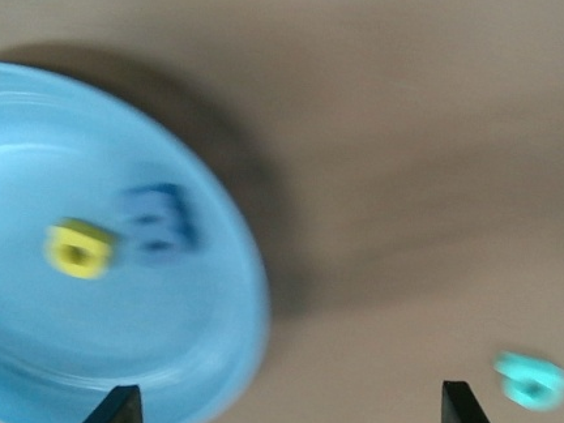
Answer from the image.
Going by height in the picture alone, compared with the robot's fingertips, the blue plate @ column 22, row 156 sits higher.
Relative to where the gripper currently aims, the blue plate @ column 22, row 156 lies 12.0 centimeters left and 7.7 centimeters up.
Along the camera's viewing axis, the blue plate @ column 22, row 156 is 21.5 centimeters out.
